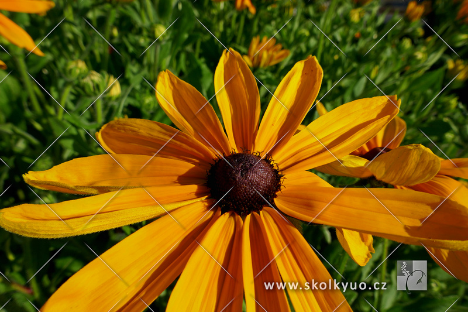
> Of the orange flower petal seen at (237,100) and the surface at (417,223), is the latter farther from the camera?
no
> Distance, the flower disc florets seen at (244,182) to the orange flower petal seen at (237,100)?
24mm
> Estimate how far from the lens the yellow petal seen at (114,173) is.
90mm
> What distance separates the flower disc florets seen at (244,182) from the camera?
94mm
